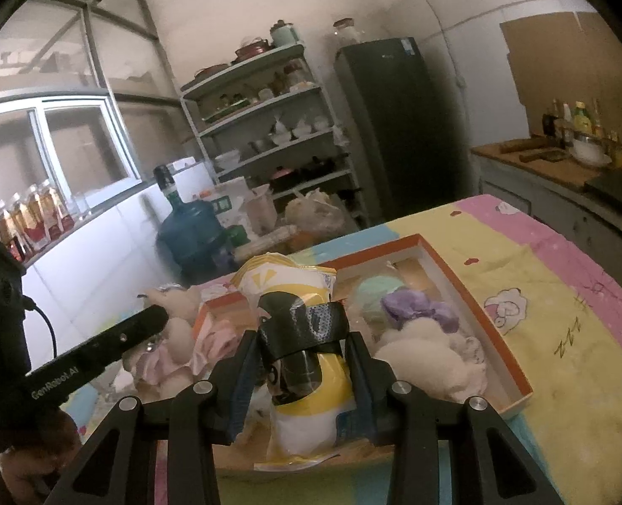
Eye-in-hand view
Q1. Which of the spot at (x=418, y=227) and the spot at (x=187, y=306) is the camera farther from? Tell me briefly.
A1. The spot at (x=418, y=227) is the more distant one.

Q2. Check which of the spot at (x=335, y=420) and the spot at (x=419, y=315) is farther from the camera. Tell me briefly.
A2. The spot at (x=419, y=315) is further away.

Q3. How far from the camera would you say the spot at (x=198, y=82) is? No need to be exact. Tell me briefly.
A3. Around 149 centimeters.

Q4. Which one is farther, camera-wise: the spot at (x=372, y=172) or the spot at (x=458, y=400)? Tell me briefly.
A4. That's the spot at (x=372, y=172).

